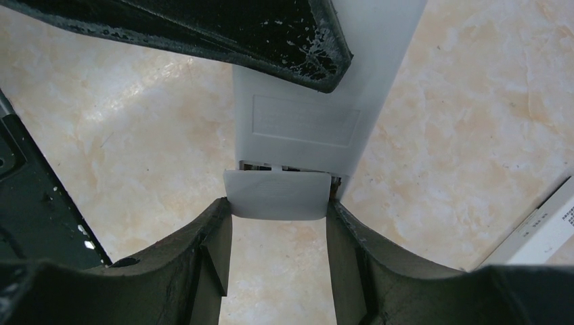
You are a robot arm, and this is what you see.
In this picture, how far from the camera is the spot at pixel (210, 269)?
95 mm.

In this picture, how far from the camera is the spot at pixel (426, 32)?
302 mm.

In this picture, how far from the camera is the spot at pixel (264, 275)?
296 mm.

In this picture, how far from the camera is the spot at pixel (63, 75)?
282 mm.

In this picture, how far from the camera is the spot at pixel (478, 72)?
306 mm.

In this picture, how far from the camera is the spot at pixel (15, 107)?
280 mm.

